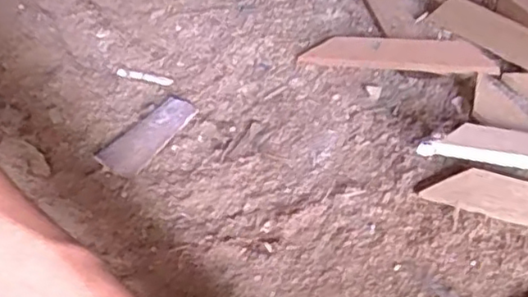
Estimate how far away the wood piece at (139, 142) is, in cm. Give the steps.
Edge pixels: (107, 170), (192, 105)
Physical span ≈ 10.3 cm
Apparent span = √((192 − 107)² + (170 − 105)²) = 107 px
Focal length ≈ 640 px
Depth = focal length × physical span ÷ apparent span = 640 × 10.3 ÷ 107 = 61.6 cm
